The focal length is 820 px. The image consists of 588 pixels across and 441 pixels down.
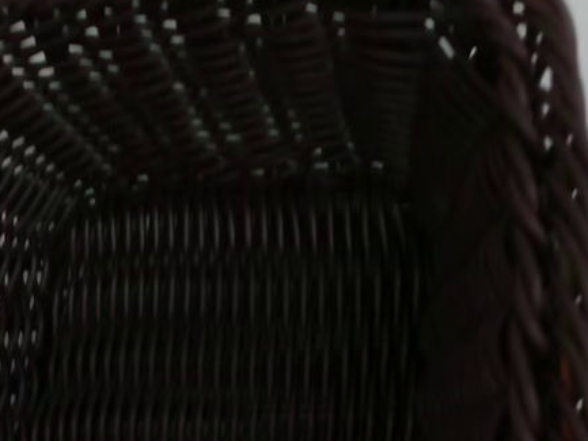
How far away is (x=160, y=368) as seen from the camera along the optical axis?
288 mm

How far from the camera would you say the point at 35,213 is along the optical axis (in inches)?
12.09

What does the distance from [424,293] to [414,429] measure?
44mm

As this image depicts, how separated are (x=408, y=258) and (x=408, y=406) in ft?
0.161

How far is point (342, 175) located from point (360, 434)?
8.9 centimetres

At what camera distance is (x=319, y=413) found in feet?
0.882

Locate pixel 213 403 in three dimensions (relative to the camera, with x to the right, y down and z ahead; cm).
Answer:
(-2.7, 6.3, 27.9)

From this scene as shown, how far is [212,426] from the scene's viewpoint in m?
0.276

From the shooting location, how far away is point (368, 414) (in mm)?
265

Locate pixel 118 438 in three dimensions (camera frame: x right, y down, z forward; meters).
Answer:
(-0.061, 0.076, 0.283)

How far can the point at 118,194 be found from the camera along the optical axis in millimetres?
314

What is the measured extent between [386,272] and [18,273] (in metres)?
0.136

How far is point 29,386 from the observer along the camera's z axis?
0.975 ft

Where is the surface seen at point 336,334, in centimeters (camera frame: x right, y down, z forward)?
(1.4, 3.8, 27.6)

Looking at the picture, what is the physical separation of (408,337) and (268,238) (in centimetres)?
6.1

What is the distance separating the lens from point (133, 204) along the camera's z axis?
0.313m

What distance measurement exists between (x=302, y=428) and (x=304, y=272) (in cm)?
5.3

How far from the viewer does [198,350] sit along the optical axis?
0.286 metres
